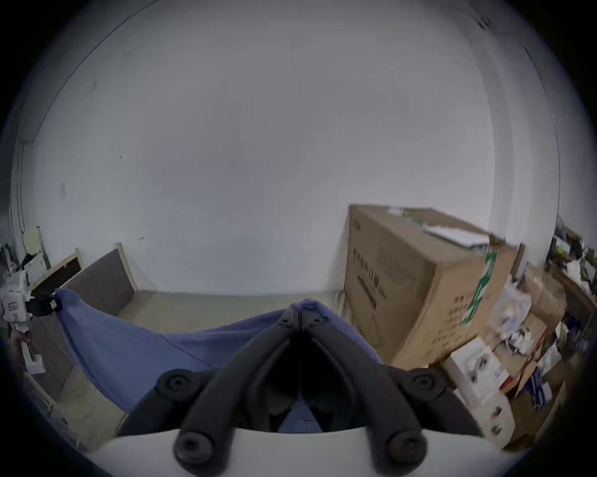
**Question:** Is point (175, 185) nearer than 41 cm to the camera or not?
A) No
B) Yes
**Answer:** A

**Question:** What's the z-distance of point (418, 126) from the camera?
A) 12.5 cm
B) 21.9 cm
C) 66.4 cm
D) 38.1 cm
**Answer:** C

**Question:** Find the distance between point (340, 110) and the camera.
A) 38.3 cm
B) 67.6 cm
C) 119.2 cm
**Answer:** B

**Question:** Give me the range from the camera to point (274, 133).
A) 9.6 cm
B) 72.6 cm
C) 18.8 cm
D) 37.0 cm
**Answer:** B

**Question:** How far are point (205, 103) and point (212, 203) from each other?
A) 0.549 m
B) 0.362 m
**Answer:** A

